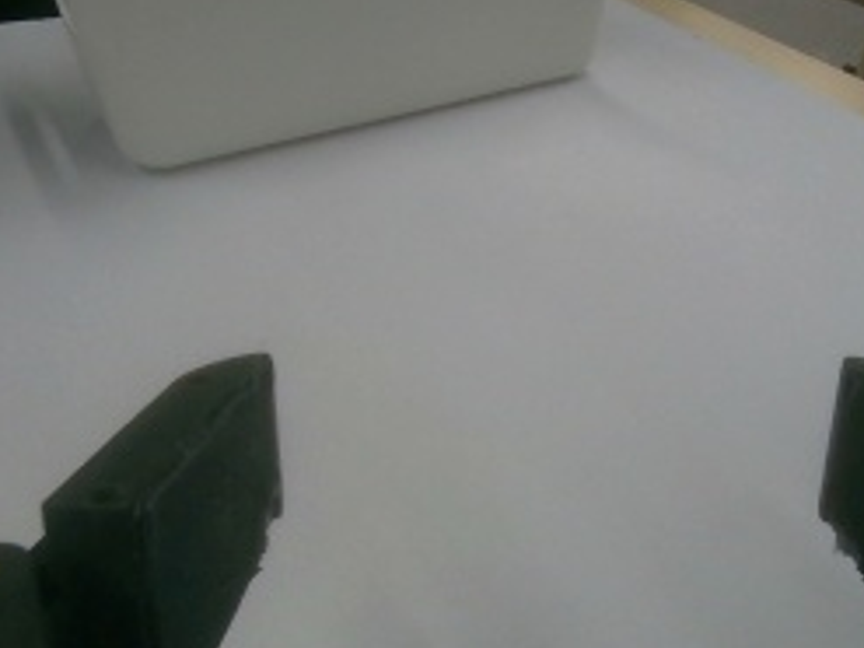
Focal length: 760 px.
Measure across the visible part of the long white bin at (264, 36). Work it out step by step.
True size ≈ 25.4 cm
Opposite edges: (78, 47), (589, 47)
Apparent size = 589 − 78 = 511 px
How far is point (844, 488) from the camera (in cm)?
9.7
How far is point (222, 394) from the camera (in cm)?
8.4
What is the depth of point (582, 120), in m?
0.40
